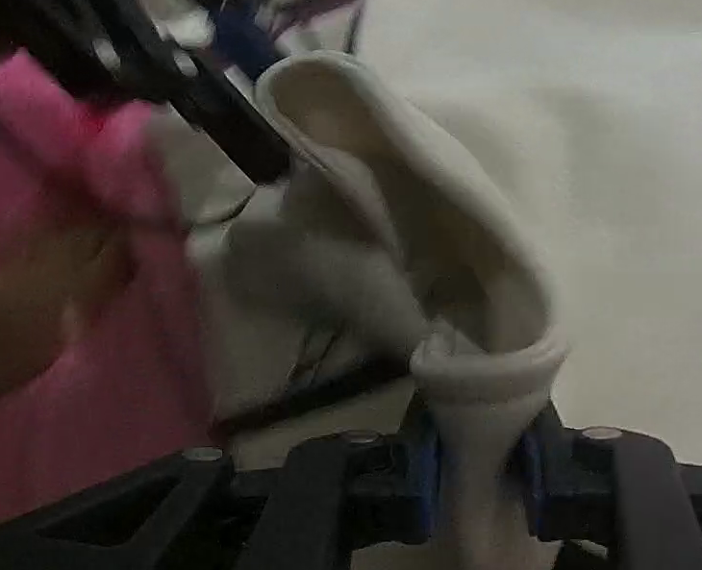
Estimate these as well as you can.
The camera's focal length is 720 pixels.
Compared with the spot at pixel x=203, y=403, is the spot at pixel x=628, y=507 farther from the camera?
No
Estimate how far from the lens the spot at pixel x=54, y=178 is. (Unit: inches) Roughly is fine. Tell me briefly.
Somewhere near 15 inches.
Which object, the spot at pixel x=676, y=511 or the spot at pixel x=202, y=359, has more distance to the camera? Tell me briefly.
The more distant is the spot at pixel x=202, y=359.
